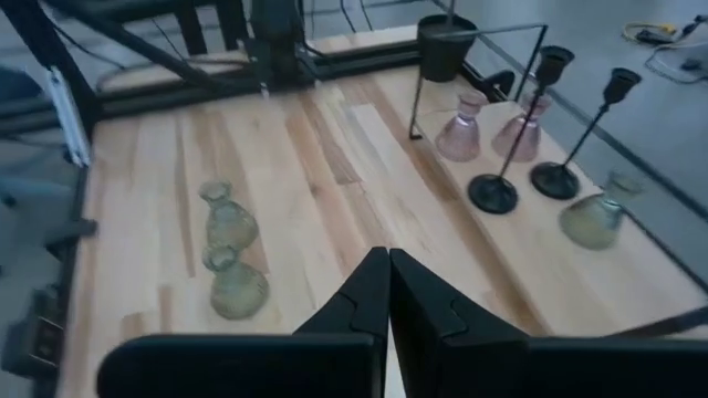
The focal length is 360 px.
the spot at pixel [273, 220] range from camera: 0.52 m
the spot at pixel [394, 269] / the spot at pixel [38, 54] distance: 0.72 m
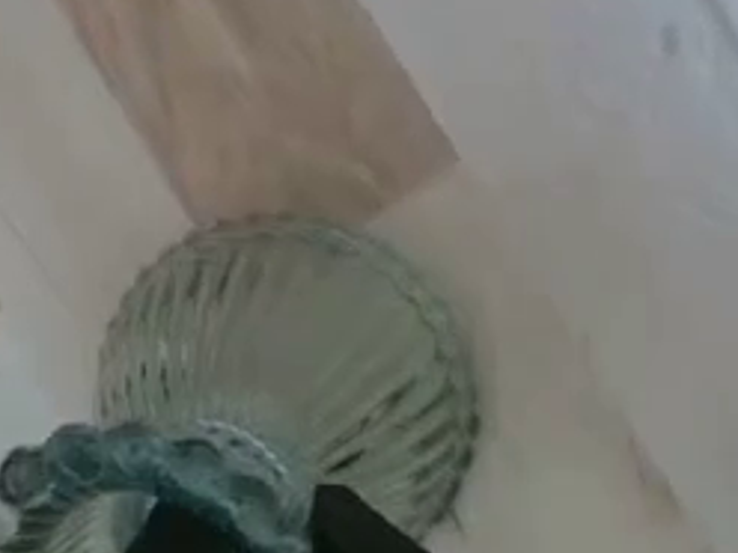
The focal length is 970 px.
the spot at pixel [441, 379] range from camera: 0.17 m
the spot at pixel [305, 102] / the spot at pixel [415, 429] distance: 0.06 m
